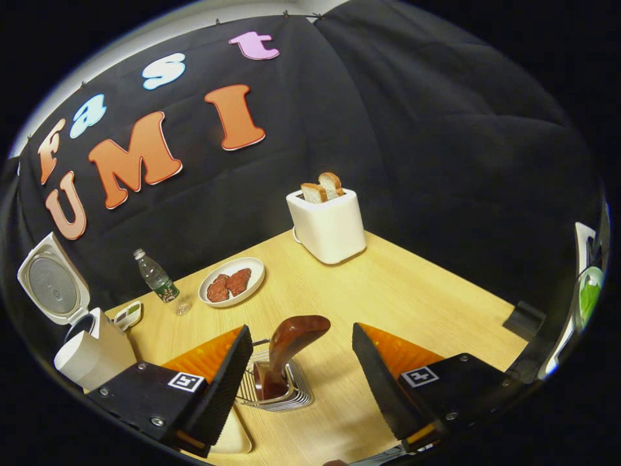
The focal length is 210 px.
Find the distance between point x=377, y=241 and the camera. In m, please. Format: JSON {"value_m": 0.517}
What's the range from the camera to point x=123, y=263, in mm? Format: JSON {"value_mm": 588}
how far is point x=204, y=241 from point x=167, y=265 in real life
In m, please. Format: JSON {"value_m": 0.205}
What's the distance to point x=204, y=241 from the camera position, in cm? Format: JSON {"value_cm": 70.5}
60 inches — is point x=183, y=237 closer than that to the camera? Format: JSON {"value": true}
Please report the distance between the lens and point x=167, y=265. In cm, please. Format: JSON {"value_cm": 67.2}
